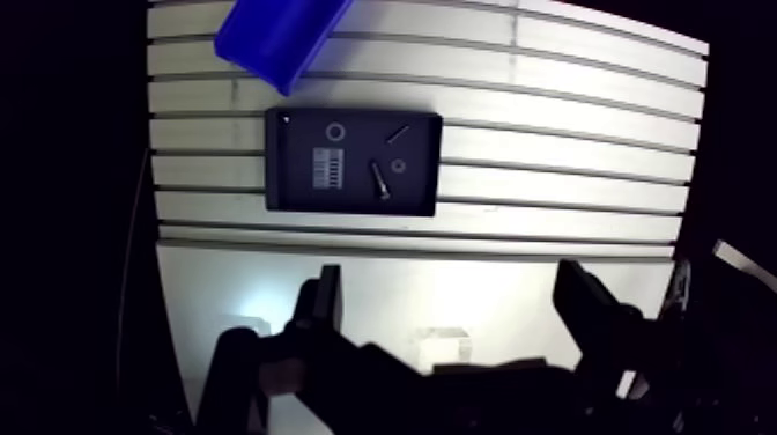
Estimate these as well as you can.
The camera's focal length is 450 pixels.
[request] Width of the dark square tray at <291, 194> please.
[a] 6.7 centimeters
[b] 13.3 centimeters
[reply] [b] 13.3 centimeters
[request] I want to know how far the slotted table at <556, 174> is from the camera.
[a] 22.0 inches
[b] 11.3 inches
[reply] [a] 22.0 inches
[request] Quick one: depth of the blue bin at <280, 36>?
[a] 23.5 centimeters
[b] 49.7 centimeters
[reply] [b] 49.7 centimeters
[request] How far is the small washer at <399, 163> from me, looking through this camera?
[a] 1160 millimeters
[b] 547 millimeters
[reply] [b] 547 millimeters
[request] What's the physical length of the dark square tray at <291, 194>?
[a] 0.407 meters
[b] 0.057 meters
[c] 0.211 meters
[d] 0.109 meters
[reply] [c] 0.211 meters
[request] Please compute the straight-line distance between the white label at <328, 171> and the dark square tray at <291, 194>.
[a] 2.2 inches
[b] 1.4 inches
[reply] [a] 2.2 inches
